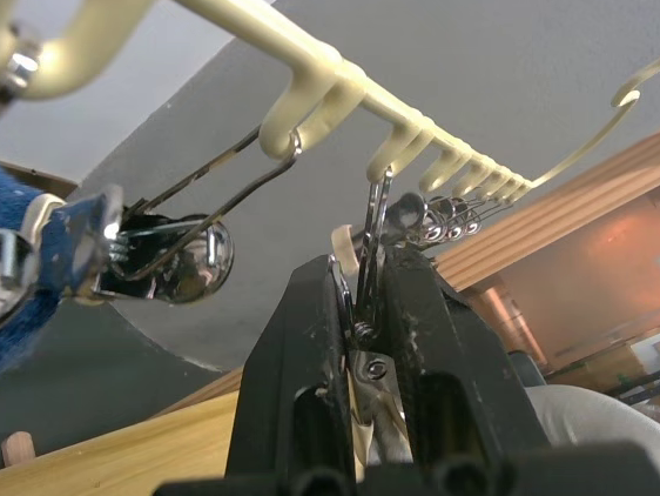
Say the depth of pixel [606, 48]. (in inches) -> 21.3
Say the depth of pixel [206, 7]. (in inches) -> 3.0
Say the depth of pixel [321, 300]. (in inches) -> 3.2
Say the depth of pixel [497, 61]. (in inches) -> 24.9
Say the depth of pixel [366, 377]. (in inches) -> 3.7
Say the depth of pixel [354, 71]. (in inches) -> 3.8
